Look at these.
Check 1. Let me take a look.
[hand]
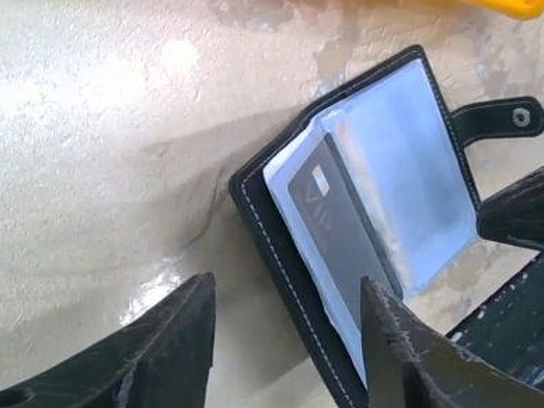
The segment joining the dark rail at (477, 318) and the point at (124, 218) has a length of 0.202 m.
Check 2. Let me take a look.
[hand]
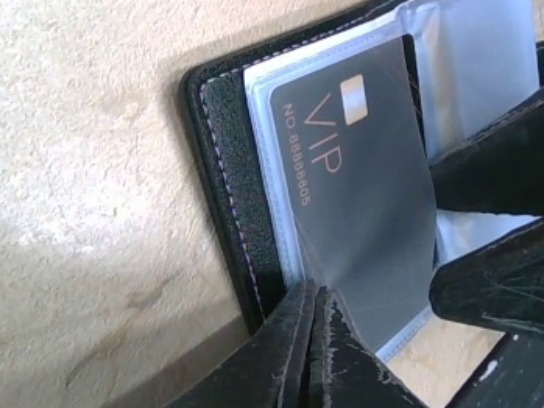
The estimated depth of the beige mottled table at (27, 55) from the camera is 0.106 m.
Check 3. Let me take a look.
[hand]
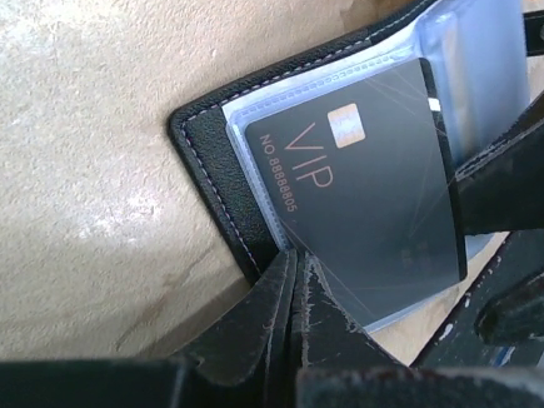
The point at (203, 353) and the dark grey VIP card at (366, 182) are 0.078 m apart.
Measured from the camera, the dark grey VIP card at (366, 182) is 0.140 m away.
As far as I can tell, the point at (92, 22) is 0.108 m from the camera.
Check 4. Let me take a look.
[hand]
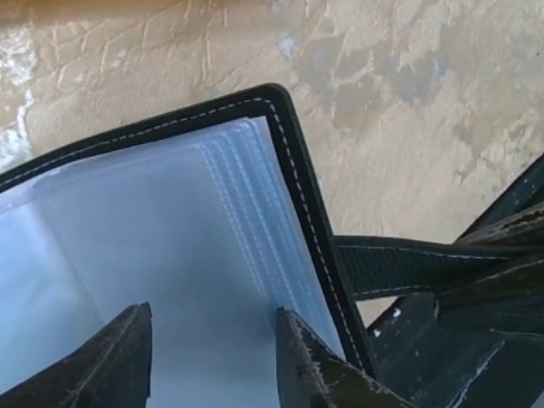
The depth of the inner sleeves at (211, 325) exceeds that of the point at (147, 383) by 0.021 m.
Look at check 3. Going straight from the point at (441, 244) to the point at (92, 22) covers 0.119 m.
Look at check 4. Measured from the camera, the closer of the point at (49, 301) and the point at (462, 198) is the point at (49, 301).
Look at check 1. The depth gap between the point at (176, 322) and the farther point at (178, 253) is 0.091 m.
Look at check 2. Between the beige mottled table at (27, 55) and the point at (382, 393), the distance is 0.079 m.
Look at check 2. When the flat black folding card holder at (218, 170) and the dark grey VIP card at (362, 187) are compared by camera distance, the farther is the dark grey VIP card.
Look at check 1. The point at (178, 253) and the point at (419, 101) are 0.136 m apart.
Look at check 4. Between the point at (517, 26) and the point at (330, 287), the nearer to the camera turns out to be the point at (330, 287).
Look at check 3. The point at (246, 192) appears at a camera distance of 0.133 m.
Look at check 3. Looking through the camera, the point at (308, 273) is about 0.126 m away.
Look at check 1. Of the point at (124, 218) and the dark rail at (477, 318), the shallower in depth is the point at (124, 218).
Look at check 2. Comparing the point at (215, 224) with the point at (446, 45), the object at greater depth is the point at (446, 45).
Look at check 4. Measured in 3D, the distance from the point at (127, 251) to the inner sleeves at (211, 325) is 0.032 m.
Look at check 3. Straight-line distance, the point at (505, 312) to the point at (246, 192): 0.073 m.
